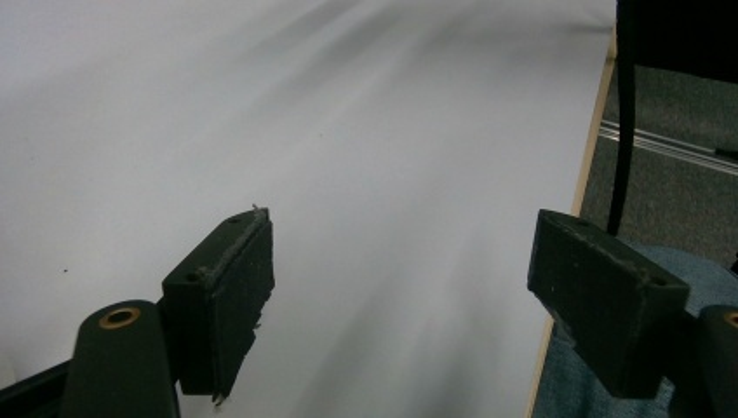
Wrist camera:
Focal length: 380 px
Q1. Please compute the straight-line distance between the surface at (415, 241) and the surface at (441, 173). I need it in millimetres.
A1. 43

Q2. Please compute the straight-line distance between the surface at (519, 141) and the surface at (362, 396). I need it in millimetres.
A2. 149

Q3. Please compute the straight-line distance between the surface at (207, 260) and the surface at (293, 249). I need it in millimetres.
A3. 86

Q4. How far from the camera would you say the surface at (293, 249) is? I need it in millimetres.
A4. 159

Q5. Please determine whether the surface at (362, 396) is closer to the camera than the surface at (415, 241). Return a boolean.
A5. True

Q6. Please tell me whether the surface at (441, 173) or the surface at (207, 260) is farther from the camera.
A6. surface at (441, 173)

